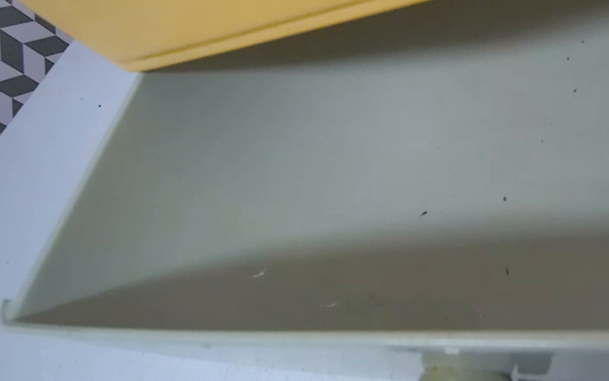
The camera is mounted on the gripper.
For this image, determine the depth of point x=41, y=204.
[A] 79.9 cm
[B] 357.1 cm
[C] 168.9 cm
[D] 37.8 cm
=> [D] 37.8 cm
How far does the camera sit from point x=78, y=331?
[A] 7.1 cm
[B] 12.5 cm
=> [B] 12.5 cm
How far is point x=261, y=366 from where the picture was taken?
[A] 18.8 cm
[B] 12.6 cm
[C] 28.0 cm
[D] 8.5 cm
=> [A] 18.8 cm
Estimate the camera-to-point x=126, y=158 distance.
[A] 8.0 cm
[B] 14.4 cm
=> [B] 14.4 cm
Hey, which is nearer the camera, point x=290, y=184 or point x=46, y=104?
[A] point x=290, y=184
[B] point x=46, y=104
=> [A] point x=290, y=184
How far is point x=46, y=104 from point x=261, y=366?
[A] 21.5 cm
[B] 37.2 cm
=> [B] 37.2 cm
